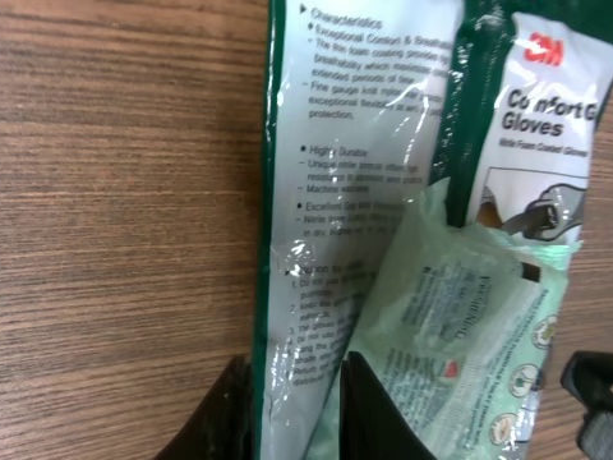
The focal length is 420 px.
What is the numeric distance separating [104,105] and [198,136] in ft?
0.079

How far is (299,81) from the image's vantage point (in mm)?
104

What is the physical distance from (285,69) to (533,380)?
115mm

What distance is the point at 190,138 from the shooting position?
11.1 cm

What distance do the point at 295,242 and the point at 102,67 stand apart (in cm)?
6.5

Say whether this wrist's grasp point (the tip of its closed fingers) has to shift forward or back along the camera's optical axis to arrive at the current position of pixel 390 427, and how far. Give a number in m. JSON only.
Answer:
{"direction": "back", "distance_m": 0.027}

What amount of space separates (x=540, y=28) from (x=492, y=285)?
80mm

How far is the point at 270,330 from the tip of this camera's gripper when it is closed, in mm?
21

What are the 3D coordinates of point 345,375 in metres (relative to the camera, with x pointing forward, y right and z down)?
(0.084, 0.008, 0.029)

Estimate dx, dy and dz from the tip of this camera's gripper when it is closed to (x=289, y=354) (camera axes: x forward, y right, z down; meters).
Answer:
(0.020, -0.002, 0.001)

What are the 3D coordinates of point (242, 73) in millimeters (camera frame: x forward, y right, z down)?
(112, -18, -43)

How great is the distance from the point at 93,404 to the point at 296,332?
0.062m

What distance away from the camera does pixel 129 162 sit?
0.349ft

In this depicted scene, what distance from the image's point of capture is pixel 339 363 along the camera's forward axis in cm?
12.2

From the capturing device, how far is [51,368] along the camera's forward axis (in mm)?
110

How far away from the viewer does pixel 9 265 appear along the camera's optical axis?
0.101 metres

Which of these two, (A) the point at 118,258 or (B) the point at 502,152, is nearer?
(A) the point at 118,258

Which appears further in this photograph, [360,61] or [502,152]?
[502,152]

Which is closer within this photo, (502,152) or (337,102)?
(337,102)

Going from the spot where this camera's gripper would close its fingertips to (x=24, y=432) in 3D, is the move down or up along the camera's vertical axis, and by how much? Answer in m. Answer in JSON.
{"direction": "down", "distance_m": 0.022}

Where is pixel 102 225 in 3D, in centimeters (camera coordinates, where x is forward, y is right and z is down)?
(10.7, -5.3, -0.1)

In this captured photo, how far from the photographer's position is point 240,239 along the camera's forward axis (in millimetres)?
123

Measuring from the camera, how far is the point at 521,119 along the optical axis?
0.130m

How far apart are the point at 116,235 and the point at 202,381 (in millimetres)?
53

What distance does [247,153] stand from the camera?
11.8cm
